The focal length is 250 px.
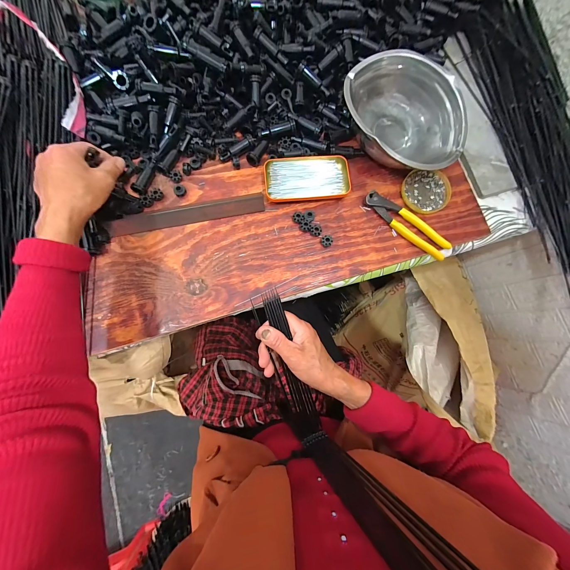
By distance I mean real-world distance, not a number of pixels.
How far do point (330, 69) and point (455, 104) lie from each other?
0.22m

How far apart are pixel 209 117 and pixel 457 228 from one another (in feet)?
1.57

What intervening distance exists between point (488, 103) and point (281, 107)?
419 mm

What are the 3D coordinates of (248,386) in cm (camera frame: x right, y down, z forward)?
(-8.1, 22.4, 54.6)

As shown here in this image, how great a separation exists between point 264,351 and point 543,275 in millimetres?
691

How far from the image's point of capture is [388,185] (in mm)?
449

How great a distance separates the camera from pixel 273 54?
1.384ft

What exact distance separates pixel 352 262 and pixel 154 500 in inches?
50.44

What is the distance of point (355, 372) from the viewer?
53.4 cm

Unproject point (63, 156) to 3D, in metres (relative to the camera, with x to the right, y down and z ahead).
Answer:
(-0.269, -0.157, 0.303)

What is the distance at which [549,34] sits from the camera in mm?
470

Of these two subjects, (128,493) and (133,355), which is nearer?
(133,355)

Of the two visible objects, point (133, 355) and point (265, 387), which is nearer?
point (265, 387)

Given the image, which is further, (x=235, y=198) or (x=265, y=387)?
(x=265, y=387)

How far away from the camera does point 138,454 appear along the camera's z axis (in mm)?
1053

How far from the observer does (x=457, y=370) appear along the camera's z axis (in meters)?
0.59

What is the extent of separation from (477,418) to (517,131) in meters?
0.60

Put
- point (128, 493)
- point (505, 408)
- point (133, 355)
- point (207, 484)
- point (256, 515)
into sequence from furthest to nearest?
point (128, 493), point (505, 408), point (133, 355), point (207, 484), point (256, 515)

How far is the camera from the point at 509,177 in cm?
47.6

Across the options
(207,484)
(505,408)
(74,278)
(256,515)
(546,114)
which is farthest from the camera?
(505,408)

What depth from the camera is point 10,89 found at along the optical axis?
371mm

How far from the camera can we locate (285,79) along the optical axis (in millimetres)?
442

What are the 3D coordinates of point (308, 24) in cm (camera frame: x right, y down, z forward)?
(4.1, -46.1, 44.0)
